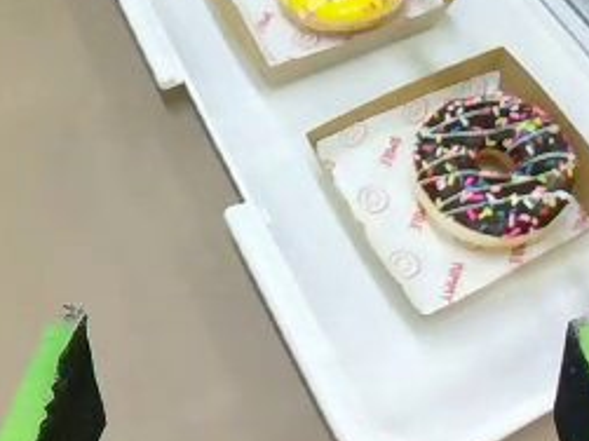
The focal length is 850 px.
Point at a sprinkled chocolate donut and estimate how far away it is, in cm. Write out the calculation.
Position in the image: (496, 165)
Edges: (414, 170), (573, 170)
Size in the image = 573 - 414 = 159 px
Real size ≈ 9.1 cm
Distance from the camera = focal length * real size / size in the image = 850 * 9.1 / 159 = 48.6 cm
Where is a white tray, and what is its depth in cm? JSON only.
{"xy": [416, 392], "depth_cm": 42.0}
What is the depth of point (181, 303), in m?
0.463
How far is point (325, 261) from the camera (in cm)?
46.7
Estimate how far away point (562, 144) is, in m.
0.464
